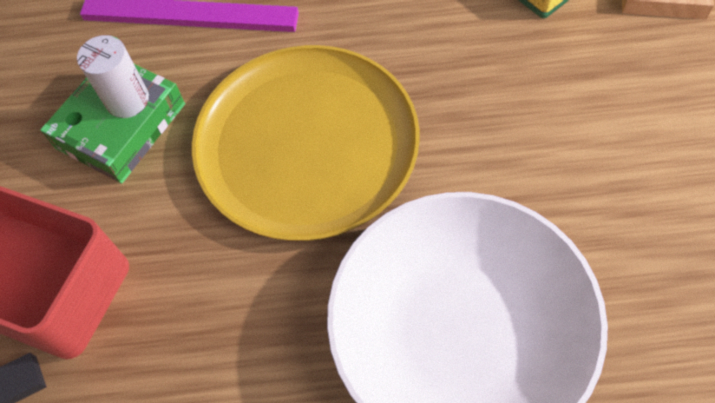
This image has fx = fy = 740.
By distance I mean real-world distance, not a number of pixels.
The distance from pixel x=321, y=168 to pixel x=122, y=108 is 13.5cm.
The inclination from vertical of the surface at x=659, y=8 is 0°.
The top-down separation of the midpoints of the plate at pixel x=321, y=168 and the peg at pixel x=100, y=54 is 12.3cm.
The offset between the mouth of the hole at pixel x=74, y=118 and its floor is 1.1cm.
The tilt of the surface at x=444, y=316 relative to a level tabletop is 0°.
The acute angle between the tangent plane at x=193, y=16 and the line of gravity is 88°.
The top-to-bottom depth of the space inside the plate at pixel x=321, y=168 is 1.0cm.
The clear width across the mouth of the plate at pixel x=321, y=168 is 14.7cm.
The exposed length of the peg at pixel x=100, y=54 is 4.8cm.
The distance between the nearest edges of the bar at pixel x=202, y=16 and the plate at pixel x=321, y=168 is 2.4cm.
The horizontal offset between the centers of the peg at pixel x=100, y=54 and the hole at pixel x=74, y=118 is 3.7cm.
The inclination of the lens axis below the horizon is 63°.
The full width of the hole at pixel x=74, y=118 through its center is 1.1cm.
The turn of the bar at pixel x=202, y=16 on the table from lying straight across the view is 6°.
